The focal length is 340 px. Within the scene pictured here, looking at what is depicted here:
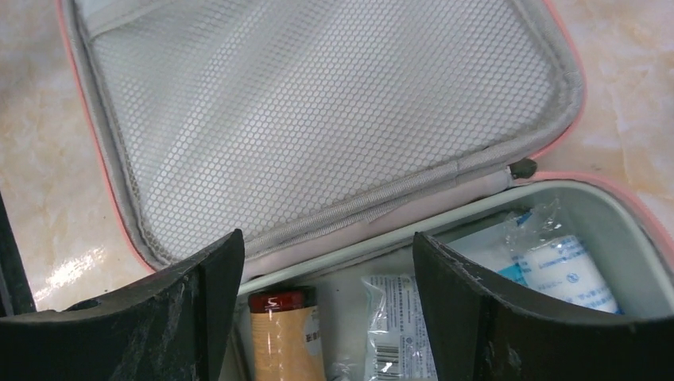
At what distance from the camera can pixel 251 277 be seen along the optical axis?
18.3 cm

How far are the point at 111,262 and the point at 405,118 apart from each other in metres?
0.265

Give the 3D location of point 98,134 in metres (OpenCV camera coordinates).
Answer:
(-0.136, -0.033, 0.194)

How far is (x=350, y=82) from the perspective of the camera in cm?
18.6

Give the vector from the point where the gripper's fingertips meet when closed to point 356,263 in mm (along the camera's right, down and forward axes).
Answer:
(17, 29, 91)

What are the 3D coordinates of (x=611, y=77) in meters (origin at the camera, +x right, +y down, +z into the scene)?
(0.200, -0.084, 0.248)

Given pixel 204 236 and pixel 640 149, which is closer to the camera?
pixel 204 236

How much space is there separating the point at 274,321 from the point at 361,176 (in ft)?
0.345

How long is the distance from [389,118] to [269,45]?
0.082 metres

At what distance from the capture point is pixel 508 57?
0.560 feet

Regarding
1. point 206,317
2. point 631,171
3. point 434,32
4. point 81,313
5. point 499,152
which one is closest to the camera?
point 81,313

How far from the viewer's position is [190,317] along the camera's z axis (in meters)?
0.092

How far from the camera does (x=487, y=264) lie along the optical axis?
7.86 inches

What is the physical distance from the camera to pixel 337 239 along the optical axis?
0.173 metres

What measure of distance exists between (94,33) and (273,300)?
191mm

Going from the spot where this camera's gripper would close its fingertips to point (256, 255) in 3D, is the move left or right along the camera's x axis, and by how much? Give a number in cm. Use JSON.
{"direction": "left", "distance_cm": 3.8}

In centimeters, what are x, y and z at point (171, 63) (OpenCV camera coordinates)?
(-9.6, -7.5, 19.6)

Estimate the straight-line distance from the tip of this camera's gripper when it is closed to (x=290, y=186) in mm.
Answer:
44

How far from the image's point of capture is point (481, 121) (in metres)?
0.166

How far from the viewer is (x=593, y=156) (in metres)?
0.240

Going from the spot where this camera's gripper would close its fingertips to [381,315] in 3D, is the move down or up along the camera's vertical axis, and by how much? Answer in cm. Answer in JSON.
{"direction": "down", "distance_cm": 6.0}

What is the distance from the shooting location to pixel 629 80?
0.805ft

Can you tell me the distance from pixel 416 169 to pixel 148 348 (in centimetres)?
13.3

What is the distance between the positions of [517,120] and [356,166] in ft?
0.257

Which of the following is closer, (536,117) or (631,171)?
(536,117)

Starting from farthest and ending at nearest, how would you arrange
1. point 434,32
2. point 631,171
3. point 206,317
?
point 631,171
point 434,32
point 206,317

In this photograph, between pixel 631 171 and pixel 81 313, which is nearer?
pixel 81 313
